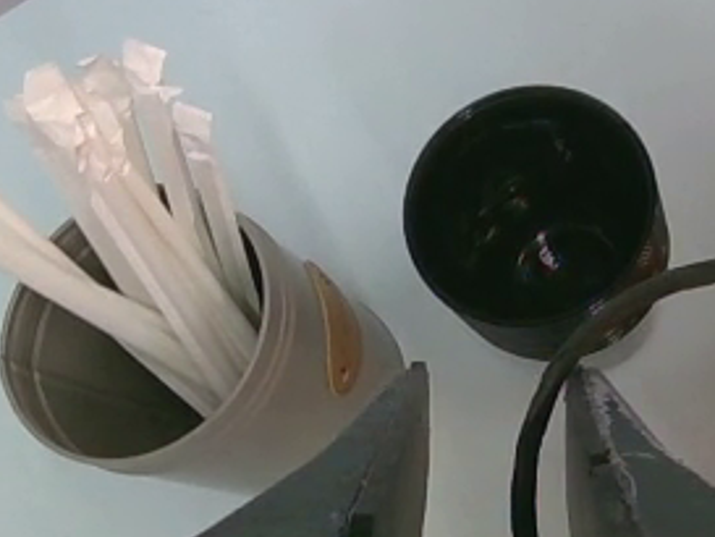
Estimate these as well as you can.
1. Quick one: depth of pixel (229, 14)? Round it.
Close to 60 cm.
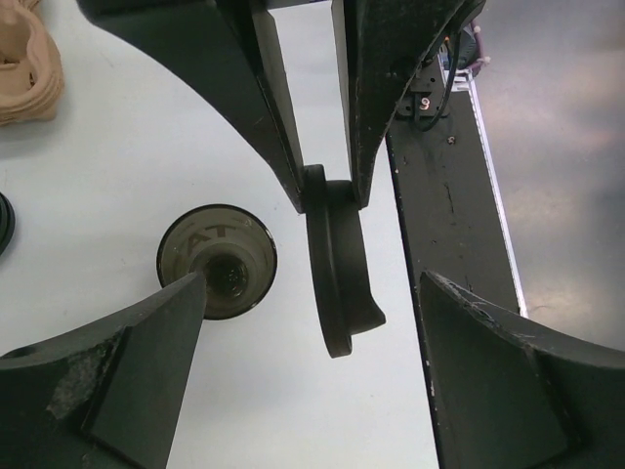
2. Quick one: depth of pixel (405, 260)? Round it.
Close to 42 cm.
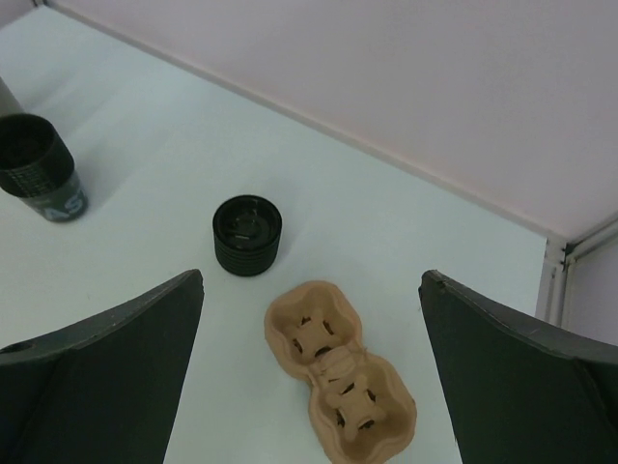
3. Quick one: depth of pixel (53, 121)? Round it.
Close to 64 cm.
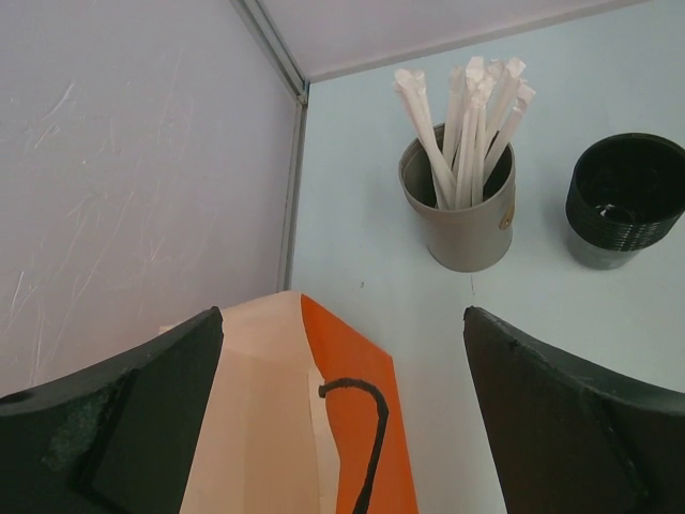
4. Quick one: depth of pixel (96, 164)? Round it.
Close to 36 cm.
